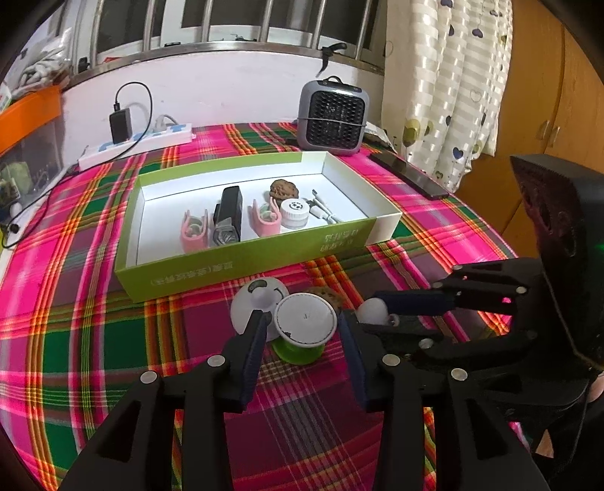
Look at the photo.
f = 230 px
Q1. Do you have the box in sight? Yes or no?
A1. yes

Q2. Depth of the white disc at pixel (305, 320) from the viewer? Give it in centimeters. Just the number. Answer "missing" if you can't see it.
A2. 12.0

